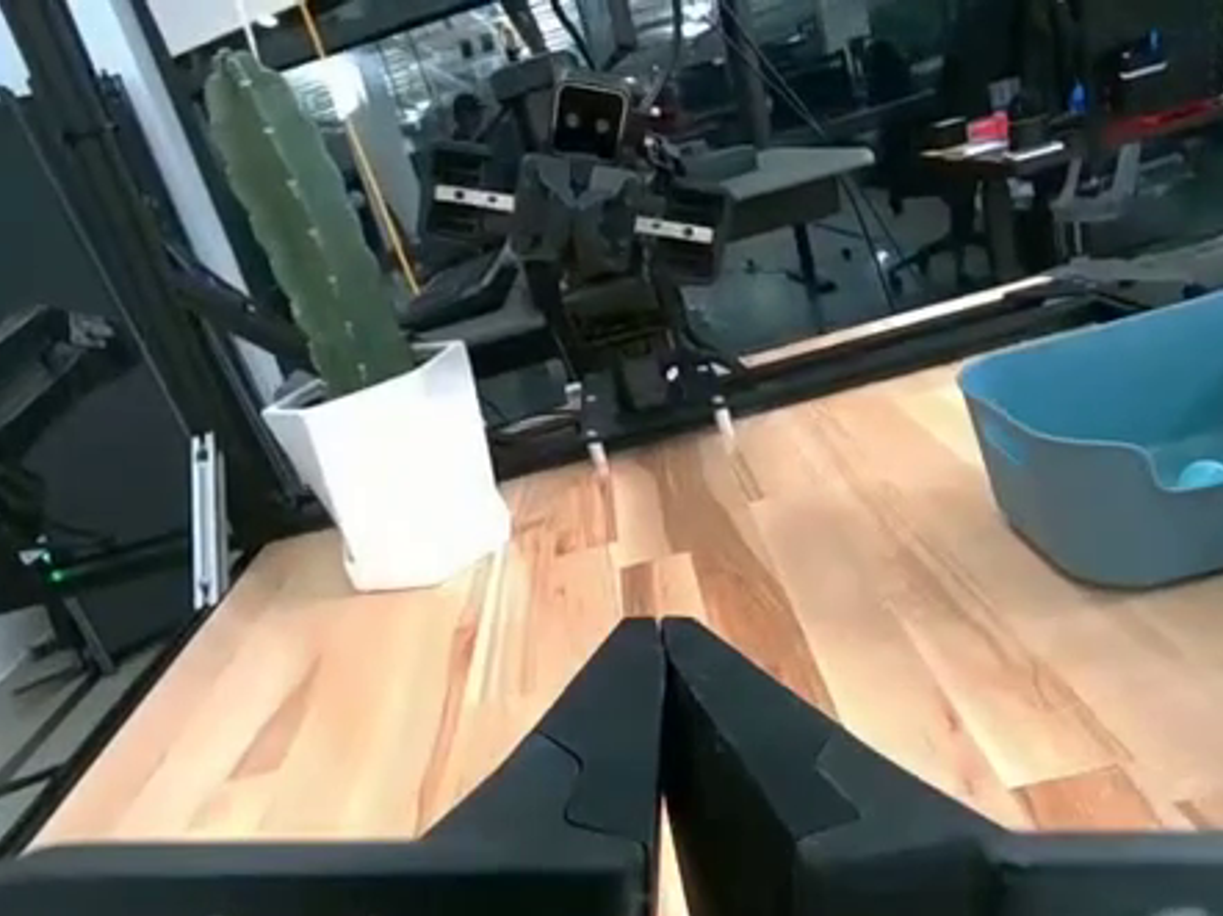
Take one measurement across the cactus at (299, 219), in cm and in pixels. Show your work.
Actual span ≈ 6.2 cm
Endpoints: (258, 239), (346, 198)
Span in the image = √((346 - 258)² + (239 - 198)²) = 97 px
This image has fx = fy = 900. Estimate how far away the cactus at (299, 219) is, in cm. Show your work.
Depth = focal length × actual span / span in the image = 900 × 6.2 / 97 = 57.5 cm
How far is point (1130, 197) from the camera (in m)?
3.145
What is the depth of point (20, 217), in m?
2.771
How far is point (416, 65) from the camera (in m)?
3.518
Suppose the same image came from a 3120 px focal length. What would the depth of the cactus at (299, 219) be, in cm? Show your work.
Depth = focal length × actual span / span in the image = 3120 × 6.2 / 97 = 199.4 cm
